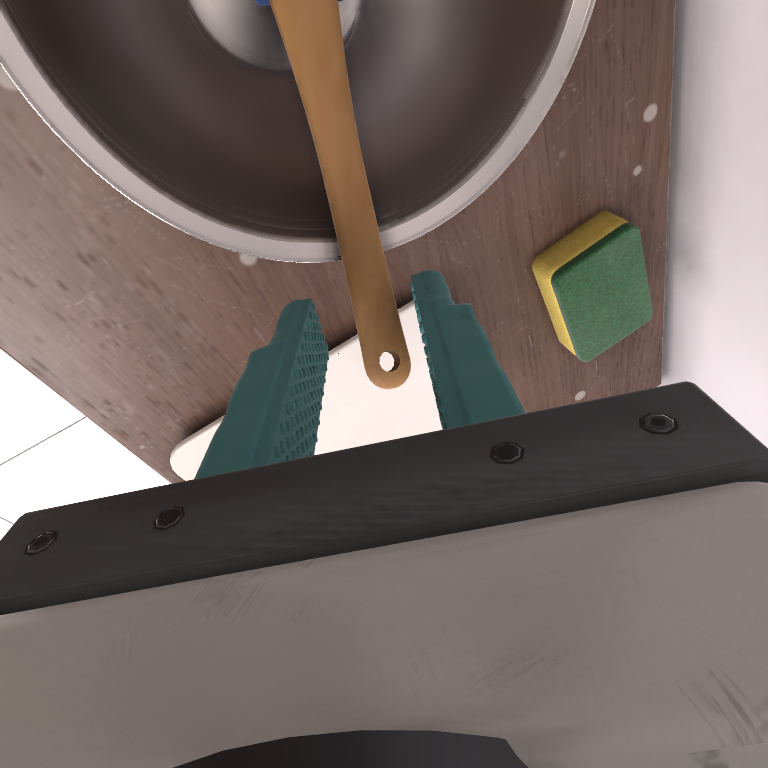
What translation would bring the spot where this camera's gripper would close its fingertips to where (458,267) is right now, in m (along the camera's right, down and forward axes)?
(0.056, -0.053, 0.148)

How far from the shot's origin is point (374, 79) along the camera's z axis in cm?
23.1

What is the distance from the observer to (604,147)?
0.314 metres

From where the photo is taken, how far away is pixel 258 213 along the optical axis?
19.6cm

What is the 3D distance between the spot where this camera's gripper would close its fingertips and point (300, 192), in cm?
7.4

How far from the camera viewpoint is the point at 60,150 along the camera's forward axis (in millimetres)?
223

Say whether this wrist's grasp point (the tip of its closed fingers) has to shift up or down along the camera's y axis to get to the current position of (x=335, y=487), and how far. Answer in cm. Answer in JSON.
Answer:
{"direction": "down", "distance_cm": 4.0}

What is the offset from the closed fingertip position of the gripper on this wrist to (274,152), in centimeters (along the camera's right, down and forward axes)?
(-4.4, -7.9, 3.9)

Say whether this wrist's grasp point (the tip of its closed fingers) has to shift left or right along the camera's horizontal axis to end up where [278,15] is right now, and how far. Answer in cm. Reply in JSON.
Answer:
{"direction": "left", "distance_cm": 3.3}

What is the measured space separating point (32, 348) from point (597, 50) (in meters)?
0.355

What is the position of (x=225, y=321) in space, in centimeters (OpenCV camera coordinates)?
(-9.6, -3.8, 29.9)

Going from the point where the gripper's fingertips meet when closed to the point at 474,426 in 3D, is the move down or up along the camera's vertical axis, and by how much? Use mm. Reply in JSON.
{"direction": "down", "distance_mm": 32}

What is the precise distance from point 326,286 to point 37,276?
0.498ft

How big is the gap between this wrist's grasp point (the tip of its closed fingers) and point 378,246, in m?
0.028

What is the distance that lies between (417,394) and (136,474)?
1.237 m

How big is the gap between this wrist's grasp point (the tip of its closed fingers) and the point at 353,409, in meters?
0.175

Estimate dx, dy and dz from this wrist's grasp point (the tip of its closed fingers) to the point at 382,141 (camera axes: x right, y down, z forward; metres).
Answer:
(0.005, -0.087, 0.045)

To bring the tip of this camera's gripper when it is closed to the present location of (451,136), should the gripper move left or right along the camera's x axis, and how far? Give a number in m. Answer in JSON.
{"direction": "right", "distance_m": 0.035}

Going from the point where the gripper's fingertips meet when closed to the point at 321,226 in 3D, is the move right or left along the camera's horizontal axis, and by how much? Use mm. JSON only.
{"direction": "left", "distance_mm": 20}

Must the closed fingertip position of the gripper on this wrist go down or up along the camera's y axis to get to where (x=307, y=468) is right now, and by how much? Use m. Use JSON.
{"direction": "down", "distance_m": 0.039}
